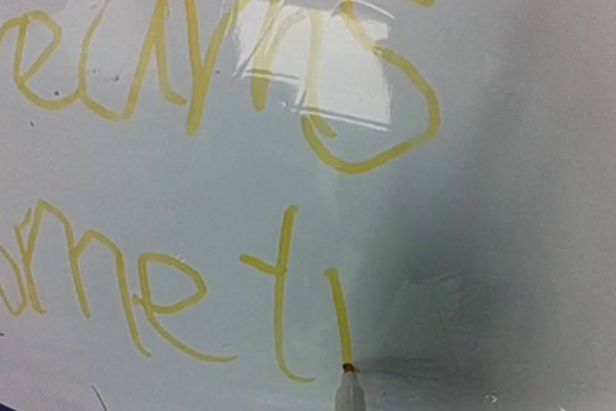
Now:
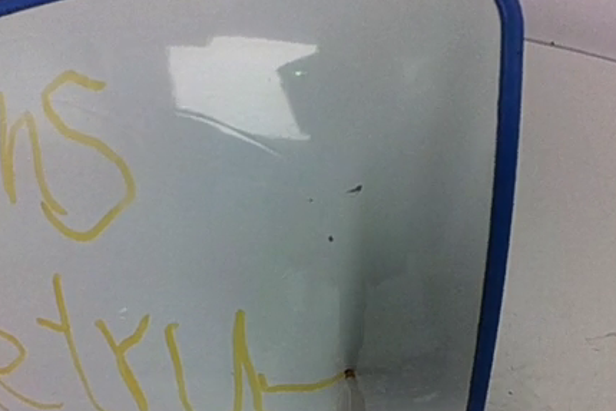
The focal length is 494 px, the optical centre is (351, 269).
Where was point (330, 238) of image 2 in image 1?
out of view
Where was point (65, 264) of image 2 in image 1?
[312, 197]
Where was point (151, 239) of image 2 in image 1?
[440, 189]
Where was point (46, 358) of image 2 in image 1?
[238, 305]
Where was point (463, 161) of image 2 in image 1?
out of view
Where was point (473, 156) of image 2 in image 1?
out of view
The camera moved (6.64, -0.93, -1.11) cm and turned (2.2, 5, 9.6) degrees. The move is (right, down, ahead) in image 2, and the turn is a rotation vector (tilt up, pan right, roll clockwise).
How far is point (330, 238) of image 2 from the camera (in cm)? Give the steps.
Match in image 1: out of view, so can't triangulate
Depth ≈ 13.5 cm
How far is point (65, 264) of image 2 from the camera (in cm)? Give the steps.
Match in image 1: (312, 197)
Lens distortion: too large to triangulate
Depth ≈ 13.8 cm
